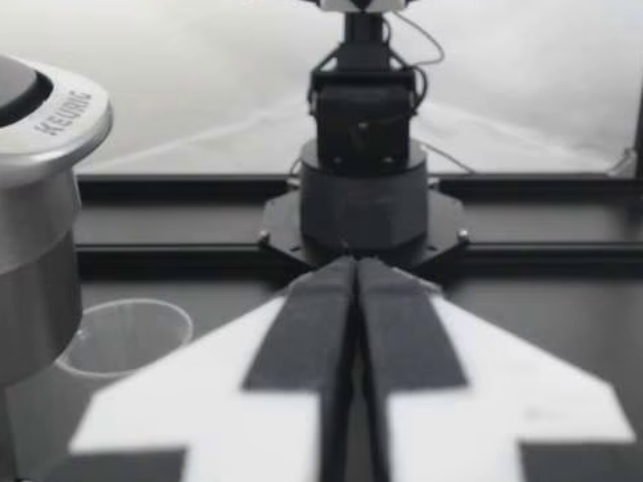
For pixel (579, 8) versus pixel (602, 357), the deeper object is pixel (579, 8).
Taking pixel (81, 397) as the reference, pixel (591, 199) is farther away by 0.32 m.
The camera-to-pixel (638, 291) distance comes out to 0.74 m.
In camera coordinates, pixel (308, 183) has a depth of 0.76 m.
